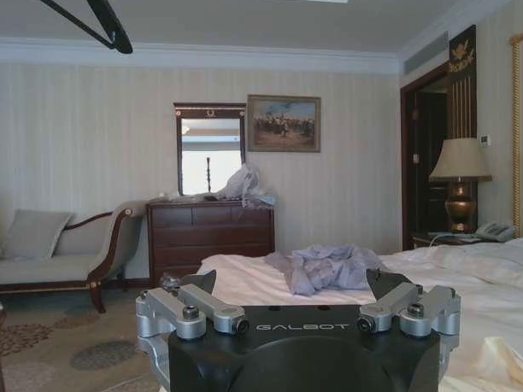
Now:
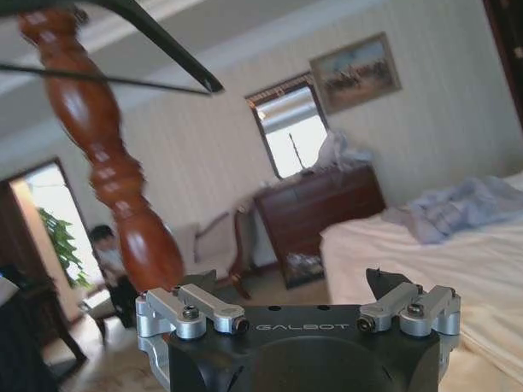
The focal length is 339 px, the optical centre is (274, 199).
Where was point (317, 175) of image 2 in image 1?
[219, 203]
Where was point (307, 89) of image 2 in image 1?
[237, 120]
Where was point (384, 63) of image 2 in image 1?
[312, 124]
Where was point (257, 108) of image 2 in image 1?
[183, 119]
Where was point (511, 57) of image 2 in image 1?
[409, 160]
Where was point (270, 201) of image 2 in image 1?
[163, 213]
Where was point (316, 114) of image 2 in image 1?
[239, 148]
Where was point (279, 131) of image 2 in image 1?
[198, 152]
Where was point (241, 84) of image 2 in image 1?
[175, 90]
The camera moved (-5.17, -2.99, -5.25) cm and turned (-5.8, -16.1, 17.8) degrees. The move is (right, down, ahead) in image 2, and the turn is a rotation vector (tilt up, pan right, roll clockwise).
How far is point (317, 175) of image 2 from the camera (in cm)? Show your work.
In image 1: (219, 203)
Lens distortion: small
With the camera's turn undone = (219, 203) rotated by (5.8, 16.1, -17.8) degrees = (312, 171)
Parallax in x = 312 - 317 = -5 px, too small to triangulate
Depth by eye ≈ 318.0 cm
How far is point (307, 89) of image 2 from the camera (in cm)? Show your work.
In image 1: (237, 120)
Lens distortion: small
With the camera's turn undone = (237, 120) rotated by (5.8, 16.1, -17.8) degrees = (303, 84)
Parallax in y = 84 - 89 = -5 px, too small to triangulate
Depth by eye ≈ 353.6 cm
